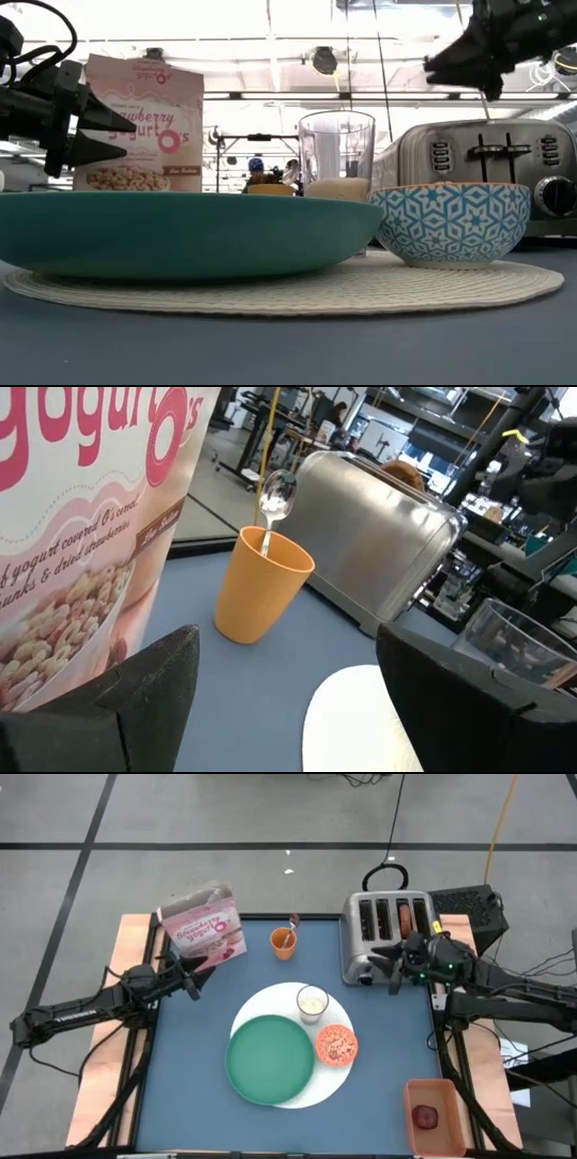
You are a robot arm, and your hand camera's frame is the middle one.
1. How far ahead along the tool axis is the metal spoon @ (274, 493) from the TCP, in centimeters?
27.1 centimeters
